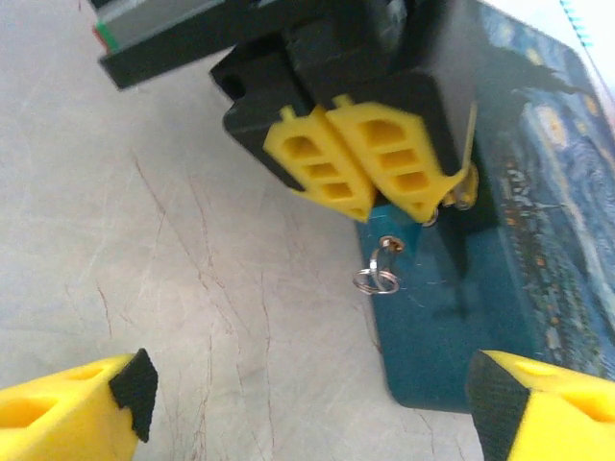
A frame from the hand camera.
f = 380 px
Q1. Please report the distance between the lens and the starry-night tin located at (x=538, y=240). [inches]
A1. 5.2 inches

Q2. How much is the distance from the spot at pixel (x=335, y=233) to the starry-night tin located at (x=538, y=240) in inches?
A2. 3.4 inches

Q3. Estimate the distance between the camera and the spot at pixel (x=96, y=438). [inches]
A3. 2.8 inches

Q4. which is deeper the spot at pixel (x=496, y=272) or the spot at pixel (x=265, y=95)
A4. the spot at pixel (x=496, y=272)

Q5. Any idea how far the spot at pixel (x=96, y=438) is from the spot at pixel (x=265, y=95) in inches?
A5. 3.1 inches

